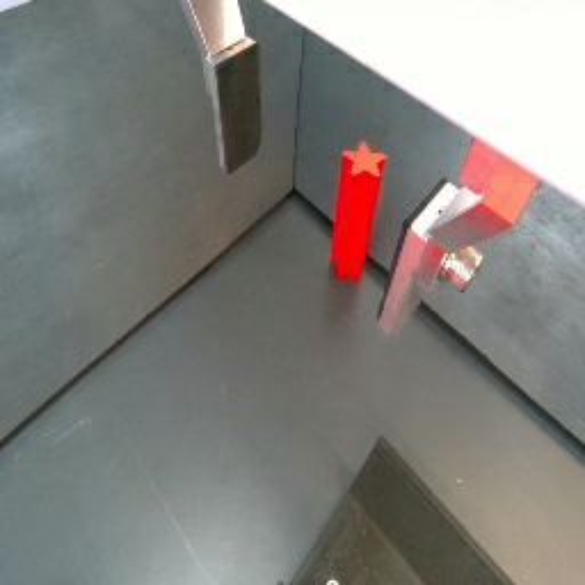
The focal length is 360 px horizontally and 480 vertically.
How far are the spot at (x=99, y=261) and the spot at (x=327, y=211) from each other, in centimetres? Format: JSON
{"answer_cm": 22.6}
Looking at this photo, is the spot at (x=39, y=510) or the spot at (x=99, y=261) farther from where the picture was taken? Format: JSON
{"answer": "spot at (x=99, y=261)"}
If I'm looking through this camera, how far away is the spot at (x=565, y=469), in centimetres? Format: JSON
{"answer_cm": 27.7}
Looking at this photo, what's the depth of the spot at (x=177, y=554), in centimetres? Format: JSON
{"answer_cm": 24.9}
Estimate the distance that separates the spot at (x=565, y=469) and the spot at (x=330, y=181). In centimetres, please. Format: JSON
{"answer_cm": 28.1}
